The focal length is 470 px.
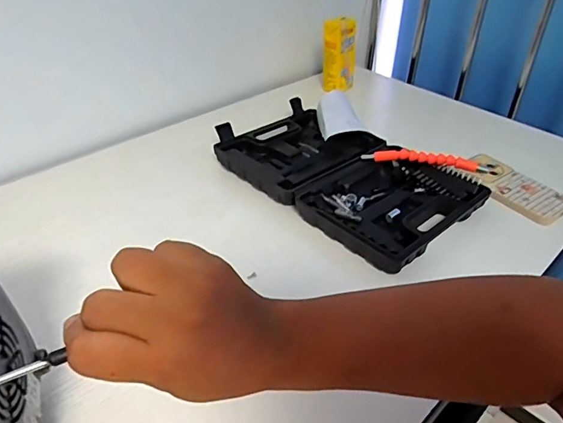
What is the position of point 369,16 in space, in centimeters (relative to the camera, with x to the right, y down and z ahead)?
(20.8, -45.7, 109.1)

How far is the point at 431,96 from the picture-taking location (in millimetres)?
985

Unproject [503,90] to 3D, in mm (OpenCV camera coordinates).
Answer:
(511, -279, 1046)

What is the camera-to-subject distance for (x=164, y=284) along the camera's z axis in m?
0.238

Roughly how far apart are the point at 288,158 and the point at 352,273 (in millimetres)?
222

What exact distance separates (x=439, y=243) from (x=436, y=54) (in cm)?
49.9

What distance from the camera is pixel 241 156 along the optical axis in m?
0.673

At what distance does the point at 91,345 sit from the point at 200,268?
61mm

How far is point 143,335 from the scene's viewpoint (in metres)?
0.225

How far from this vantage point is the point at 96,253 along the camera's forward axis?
1.835 ft

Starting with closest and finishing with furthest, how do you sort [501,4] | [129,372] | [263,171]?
1. [129,372]
2. [263,171]
3. [501,4]

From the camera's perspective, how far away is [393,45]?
3.968 ft

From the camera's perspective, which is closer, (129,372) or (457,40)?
(129,372)

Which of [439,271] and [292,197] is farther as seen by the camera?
[439,271]

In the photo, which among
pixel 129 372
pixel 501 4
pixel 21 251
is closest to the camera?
pixel 129 372

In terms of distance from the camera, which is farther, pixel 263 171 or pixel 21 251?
pixel 263 171

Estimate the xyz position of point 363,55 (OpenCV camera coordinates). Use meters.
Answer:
(0.205, -0.390, 1.162)

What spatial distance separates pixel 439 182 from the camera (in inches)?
24.45

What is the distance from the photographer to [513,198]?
634mm

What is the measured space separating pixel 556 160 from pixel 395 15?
566 millimetres

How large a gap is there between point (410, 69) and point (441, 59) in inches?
3.67

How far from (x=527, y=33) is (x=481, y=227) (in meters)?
0.496

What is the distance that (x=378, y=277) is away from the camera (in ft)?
1.780
